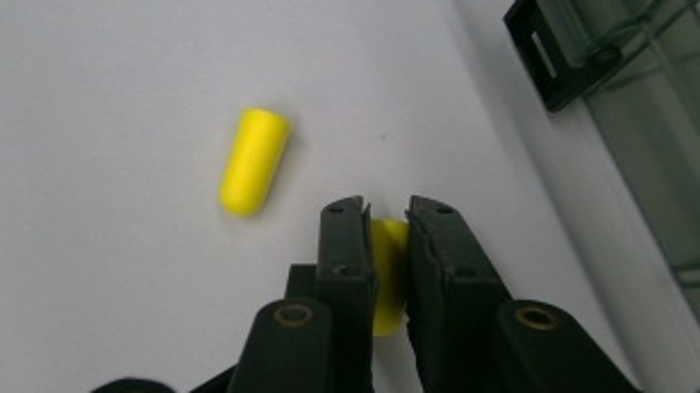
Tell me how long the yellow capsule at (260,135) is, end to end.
1.0 inches
